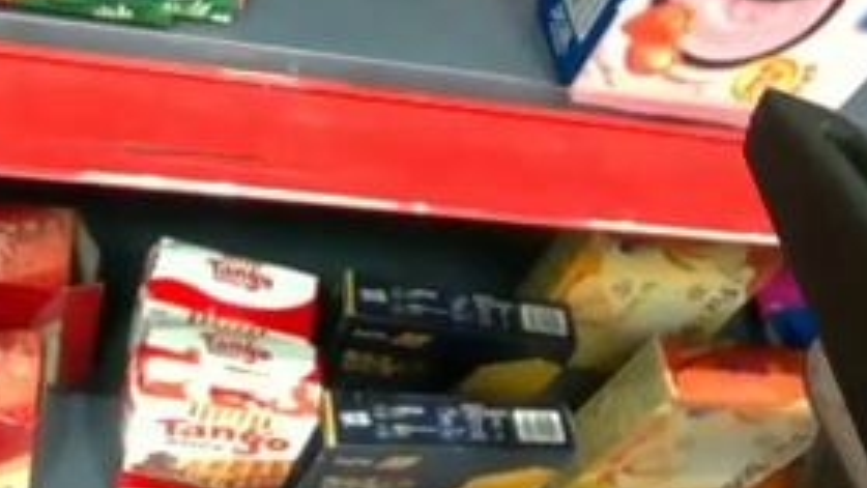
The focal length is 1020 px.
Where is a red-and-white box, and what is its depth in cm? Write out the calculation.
Pixel: (225, 352)
Edges: (128, 370), (322, 393)
Size in the image = √((322 - 128)² + (393 - 370)²) = 195 px
Physical size ≈ 10.7 cm
Distance = focal length × physical size / size in the image = 1020 × 10.7 / 195 = 56.0 cm
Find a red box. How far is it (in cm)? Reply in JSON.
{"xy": [20, 271], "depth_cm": 58.6}
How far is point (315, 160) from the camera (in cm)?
34.1
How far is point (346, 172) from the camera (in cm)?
34.5
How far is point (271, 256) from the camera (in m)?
0.735
